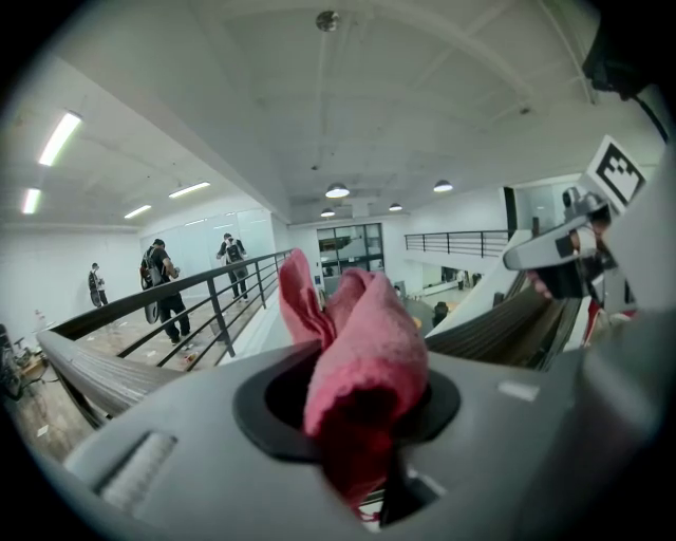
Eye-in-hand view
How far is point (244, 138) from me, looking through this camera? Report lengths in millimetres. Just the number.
1702
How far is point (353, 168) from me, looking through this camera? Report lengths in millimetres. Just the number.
4835
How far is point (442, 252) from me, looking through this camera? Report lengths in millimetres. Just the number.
5683
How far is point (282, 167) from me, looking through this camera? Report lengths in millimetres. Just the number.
4079
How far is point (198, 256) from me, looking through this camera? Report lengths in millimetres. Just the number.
3869
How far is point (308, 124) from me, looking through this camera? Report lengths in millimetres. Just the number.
2658
